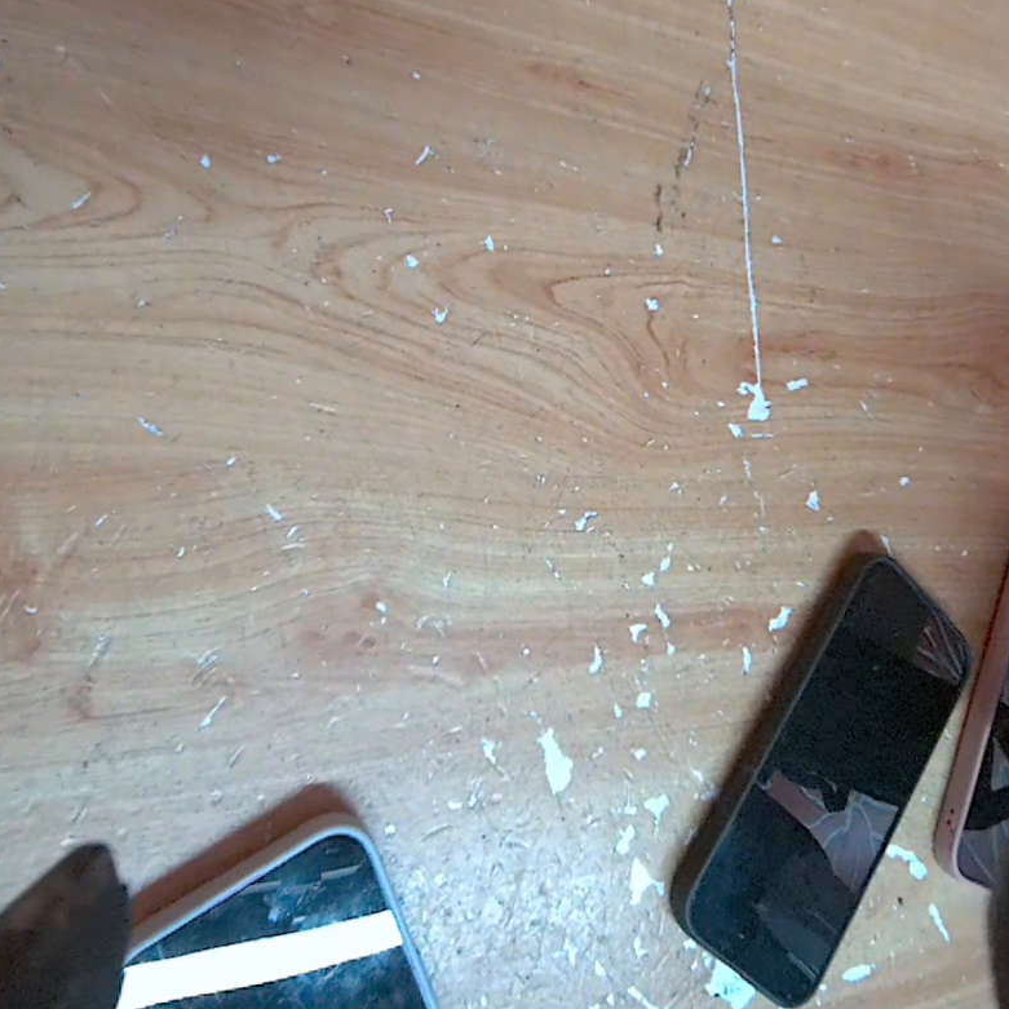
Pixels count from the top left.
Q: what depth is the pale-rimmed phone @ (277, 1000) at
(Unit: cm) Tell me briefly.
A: The estimated depth of the pale-rimmed phone @ (277, 1000) from the camera is 23.6 cm.
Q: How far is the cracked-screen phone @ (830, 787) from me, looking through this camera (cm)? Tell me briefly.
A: The cracked-screen phone @ (830, 787) is at a depth of 32.7 cm.
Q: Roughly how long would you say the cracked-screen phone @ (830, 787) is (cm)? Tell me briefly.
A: At its longest, the cracked-screen phone @ (830, 787) measures roughly 15.0 cm.
